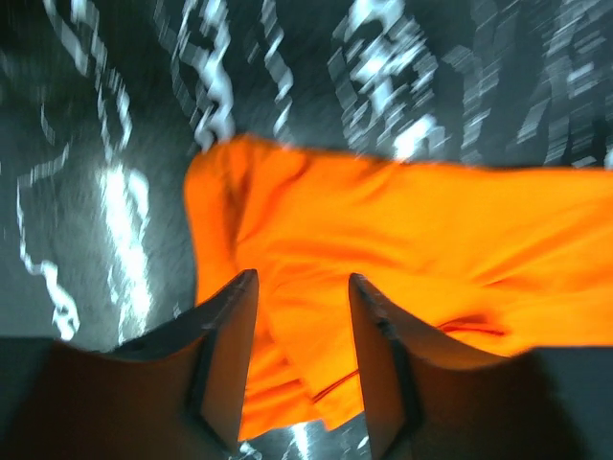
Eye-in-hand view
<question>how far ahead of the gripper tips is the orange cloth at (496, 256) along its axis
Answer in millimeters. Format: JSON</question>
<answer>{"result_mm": 96}</answer>
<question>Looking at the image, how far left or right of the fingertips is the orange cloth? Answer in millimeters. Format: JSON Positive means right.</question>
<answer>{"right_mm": 151}</answer>
